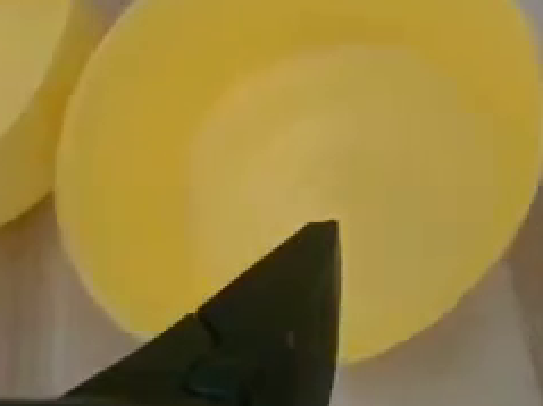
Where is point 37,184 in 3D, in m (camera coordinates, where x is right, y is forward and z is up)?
(-0.068, 0.231, 0.006)

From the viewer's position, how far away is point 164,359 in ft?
0.23

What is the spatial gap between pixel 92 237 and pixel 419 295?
0.08 meters

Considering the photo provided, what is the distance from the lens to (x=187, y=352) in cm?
7.0

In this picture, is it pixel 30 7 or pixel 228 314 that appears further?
pixel 30 7

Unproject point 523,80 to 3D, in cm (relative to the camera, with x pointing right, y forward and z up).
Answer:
(5.9, 16.5, 2.9)

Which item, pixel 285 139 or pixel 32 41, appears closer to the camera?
pixel 285 139

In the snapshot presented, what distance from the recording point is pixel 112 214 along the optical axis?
196mm

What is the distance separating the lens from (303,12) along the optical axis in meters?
0.21

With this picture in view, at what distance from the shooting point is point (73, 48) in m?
0.21

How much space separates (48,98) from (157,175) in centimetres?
3.6

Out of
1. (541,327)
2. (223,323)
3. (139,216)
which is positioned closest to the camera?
(223,323)

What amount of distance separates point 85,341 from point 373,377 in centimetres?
8.5

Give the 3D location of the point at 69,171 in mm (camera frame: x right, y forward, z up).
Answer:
(-48, 190, 8)

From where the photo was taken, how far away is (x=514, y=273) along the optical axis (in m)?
0.19

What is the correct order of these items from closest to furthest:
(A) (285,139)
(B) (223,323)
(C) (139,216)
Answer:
(B) (223,323) → (C) (139,216) → (A) (285,139)

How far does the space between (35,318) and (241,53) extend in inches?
3.88

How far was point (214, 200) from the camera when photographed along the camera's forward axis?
0.22 metres

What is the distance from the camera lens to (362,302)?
19.7 cm

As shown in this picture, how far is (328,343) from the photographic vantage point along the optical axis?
94 millimetres

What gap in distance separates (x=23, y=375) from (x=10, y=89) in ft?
0.32

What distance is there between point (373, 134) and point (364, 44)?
0.03 m

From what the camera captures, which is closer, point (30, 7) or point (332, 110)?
point (332, 110)
